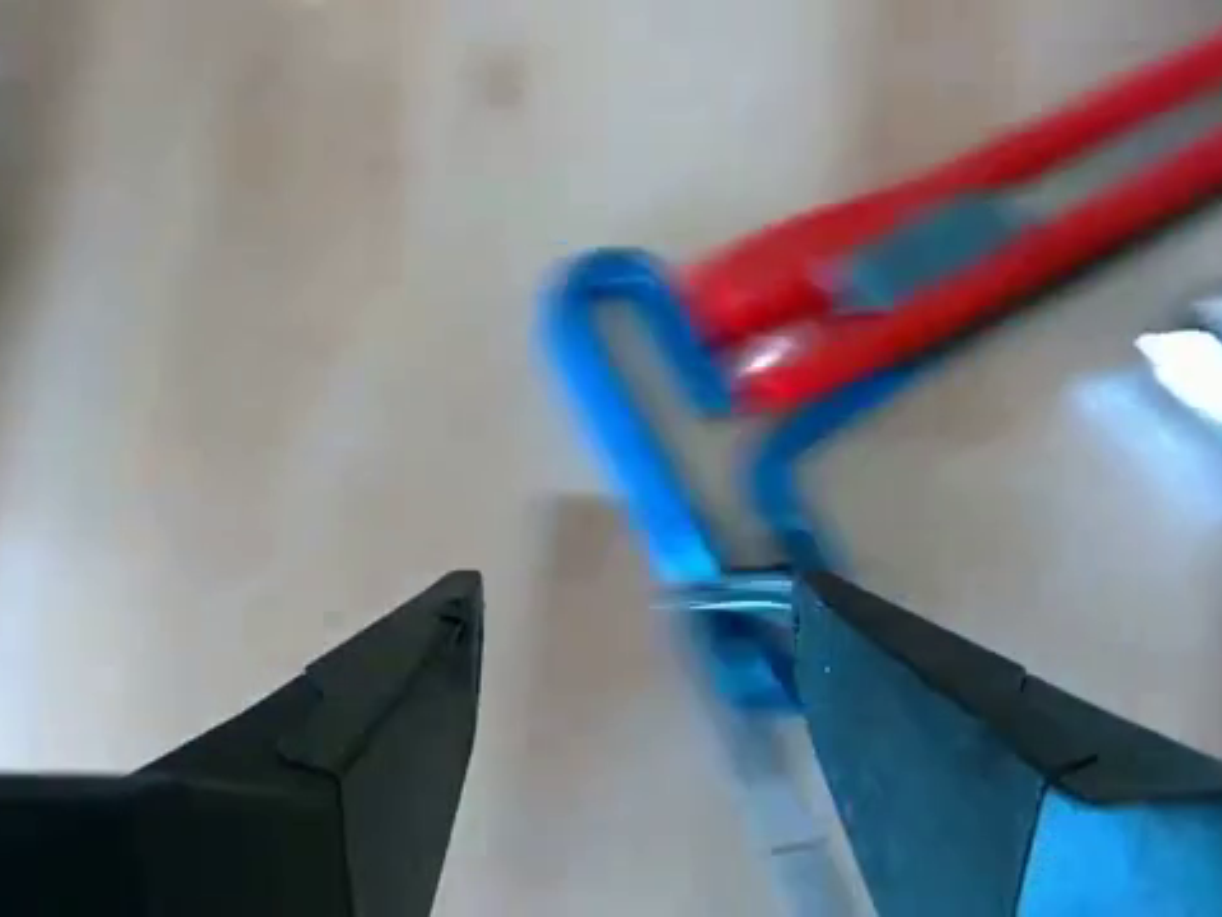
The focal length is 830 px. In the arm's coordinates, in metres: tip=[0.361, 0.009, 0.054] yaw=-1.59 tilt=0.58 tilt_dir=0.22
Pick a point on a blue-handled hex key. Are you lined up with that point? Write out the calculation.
Blue-handled hex key: at (650, 485)
Spot straight below the gripper: (672, 622)
Gap right in the image ≈ -0.004 m
Gap up in the image ≈ 0.028 m
Image right, in the arm's axes = (cos(yaw), sin(yaw)) = (cos(-1.59), sin(-1.59)) = (-0.019, -1.000)
Image up, in the arm's axes = (-sin(yaw), cos(yaw)) = (1.000, -0.019)
Move = gap right × image right + gap up × image up = -0.004 × (-0.019, -1.000) + 0.028 × (1.000, -0.019) = (0.028, 0.003) m
Target = tip + move = (0.361, 0.009) + (0.028, 0.003) = (0.389, 0.012) m
Length of the move = √(0.028² + 0.003²) = 0.028 m
Lined up (within 0.02 m)? 0.028 ≥ 0.02, so no
